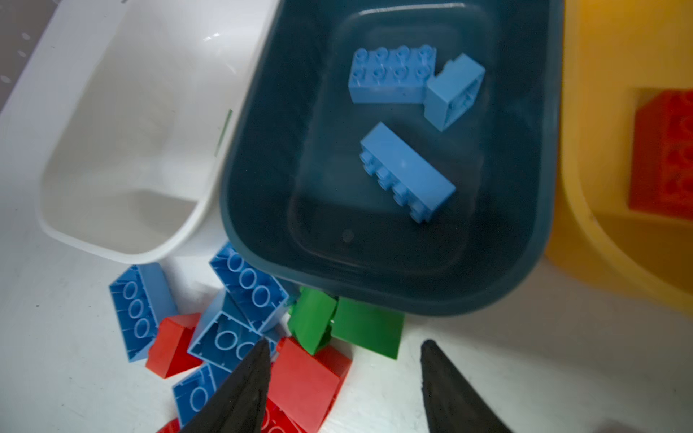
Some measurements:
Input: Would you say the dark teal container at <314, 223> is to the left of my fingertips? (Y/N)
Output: Y
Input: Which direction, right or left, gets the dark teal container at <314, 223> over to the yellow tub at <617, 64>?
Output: Right
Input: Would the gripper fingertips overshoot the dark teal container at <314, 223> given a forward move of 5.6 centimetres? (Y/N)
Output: N
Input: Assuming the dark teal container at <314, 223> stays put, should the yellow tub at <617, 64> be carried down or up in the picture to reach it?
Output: Down
